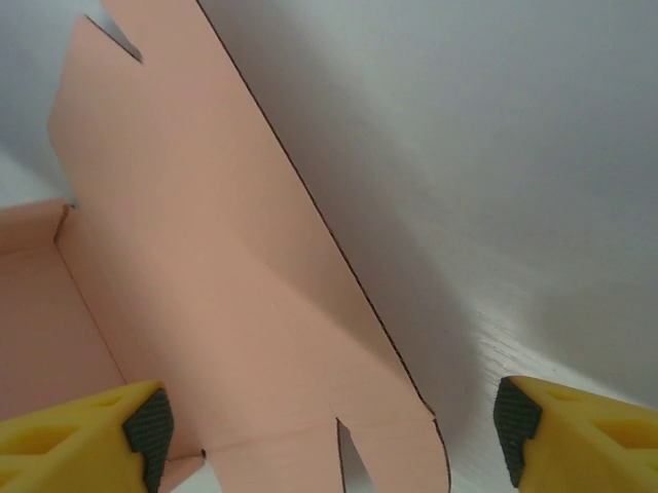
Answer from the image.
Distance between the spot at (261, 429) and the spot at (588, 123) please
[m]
Around 0.155 m.
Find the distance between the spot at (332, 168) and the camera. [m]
Around 0.124 m.
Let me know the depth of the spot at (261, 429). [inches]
Around 6.5 in.
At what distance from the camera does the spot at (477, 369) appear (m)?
Around 0.113 m.
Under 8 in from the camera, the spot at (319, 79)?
Yes.
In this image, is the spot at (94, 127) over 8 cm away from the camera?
Yes.
